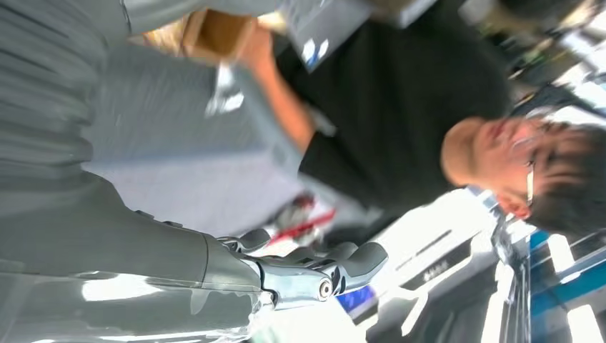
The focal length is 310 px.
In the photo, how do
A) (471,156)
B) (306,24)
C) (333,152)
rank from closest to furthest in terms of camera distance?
(306,24)
(471,156)
(333,152)

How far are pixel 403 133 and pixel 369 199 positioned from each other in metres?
0.176

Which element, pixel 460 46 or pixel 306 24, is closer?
pixel 306 24

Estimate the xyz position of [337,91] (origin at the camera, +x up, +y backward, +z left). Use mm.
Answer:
(207, -759, -88)

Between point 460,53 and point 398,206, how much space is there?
37.0 centimetres

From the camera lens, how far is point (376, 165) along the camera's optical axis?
719 millimetres

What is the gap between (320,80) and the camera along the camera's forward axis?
30.73 inches

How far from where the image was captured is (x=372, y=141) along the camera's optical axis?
72.0cm

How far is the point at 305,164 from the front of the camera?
767 mm

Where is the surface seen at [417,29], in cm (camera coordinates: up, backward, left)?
(33.7, -70.6, -26.7)

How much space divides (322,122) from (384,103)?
0.163 meters

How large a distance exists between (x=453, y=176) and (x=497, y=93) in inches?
8.07

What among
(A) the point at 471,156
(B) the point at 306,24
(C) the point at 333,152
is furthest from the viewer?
(C) the point at 333,152

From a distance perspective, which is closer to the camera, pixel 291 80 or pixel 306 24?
pixel 306 24

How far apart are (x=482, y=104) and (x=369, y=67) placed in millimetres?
260

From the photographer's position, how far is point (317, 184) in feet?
2.570

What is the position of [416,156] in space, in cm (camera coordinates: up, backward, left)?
(4.1, -68.2, -25.5)

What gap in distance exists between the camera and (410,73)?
68.8cm

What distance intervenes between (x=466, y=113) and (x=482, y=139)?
116mm

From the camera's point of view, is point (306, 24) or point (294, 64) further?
point (294, 64)

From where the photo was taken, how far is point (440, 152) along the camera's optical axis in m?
0.664

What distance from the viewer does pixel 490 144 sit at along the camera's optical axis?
54.6 cm

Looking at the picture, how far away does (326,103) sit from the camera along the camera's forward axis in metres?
0.775
